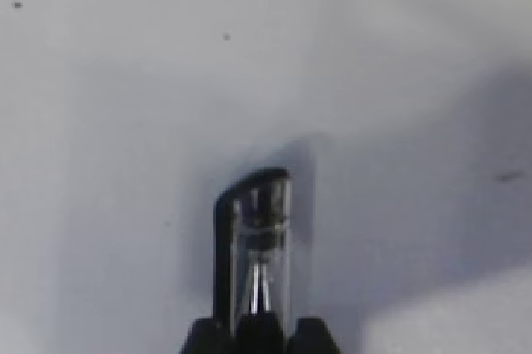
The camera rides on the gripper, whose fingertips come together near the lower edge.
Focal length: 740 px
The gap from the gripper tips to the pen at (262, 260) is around 0.6 inches.
